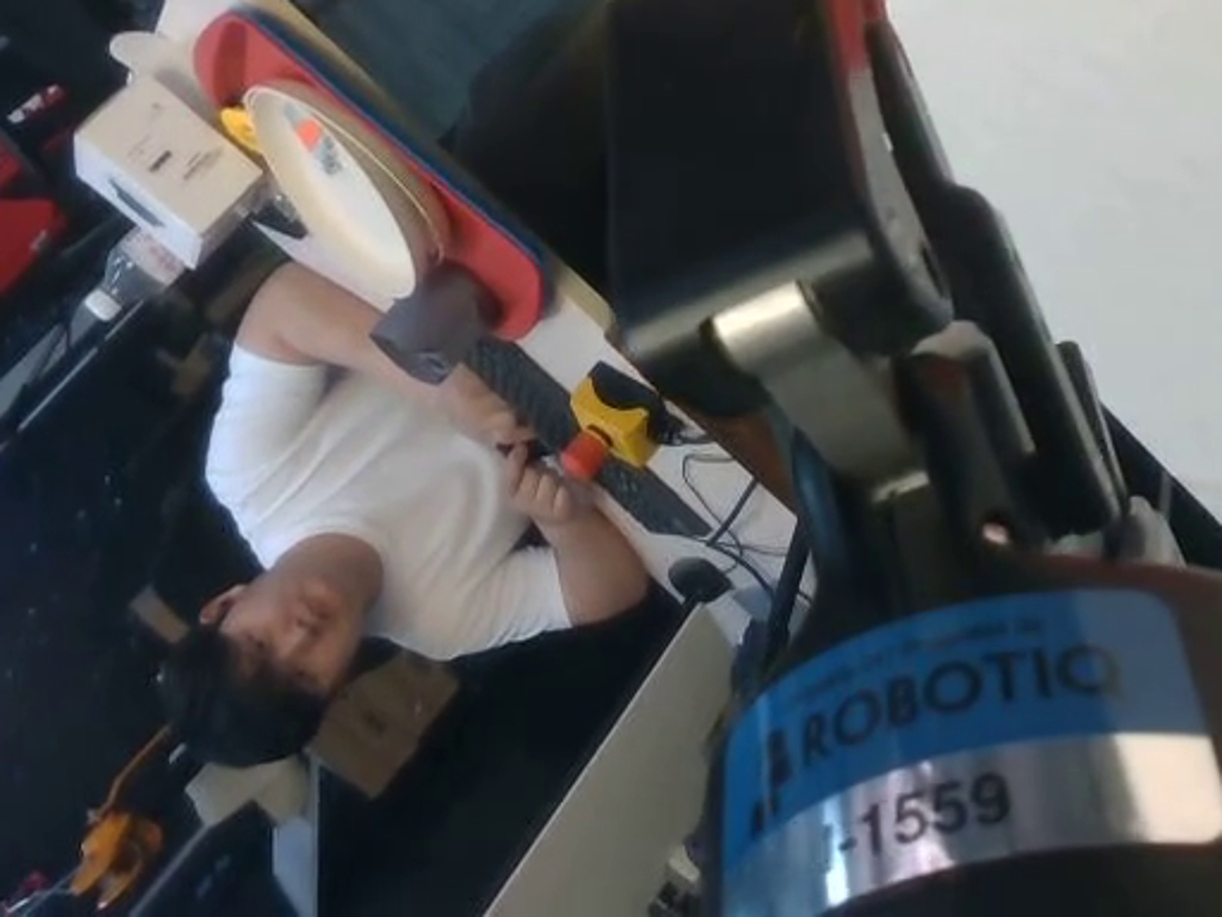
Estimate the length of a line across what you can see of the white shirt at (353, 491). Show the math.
True size ≈ 54.0 cm
Endpoints: (219, 409), (569, 624)
Apparent size = √((569 - 219)² + (624 - 409)²) = 411 px
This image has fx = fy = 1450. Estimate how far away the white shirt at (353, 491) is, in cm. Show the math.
Distance = focal length × true size / apparent size = 1450 × 54.0 / 411 = 190.5 cm
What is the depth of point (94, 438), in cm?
425.5
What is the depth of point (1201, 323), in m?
0.705
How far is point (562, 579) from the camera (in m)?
1.948
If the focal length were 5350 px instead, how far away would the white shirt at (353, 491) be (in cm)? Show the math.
Distance = focal length × true size / apparent size = 5350 × 54.0 / 411 = 702.9 cm
